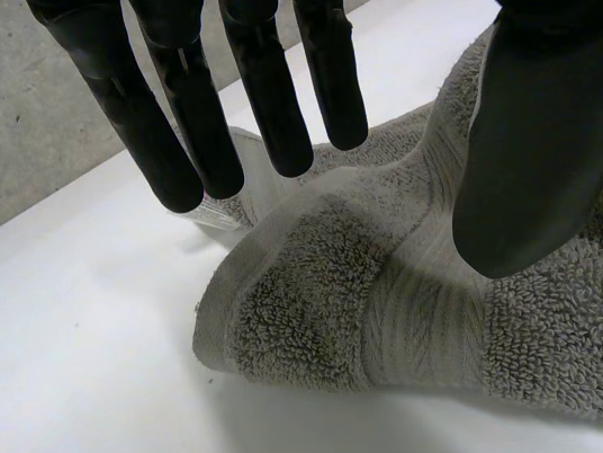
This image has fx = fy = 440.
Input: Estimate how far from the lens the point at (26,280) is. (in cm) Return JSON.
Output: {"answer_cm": 40.7}
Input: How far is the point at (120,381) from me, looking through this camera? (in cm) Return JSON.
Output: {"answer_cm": 24.9}
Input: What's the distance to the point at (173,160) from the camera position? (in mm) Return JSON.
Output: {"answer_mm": 131}
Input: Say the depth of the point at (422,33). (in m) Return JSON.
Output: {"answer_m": 0.543}
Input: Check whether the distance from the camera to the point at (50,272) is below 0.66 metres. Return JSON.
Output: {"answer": true}
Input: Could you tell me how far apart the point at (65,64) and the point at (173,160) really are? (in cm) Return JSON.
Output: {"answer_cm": 54.9}
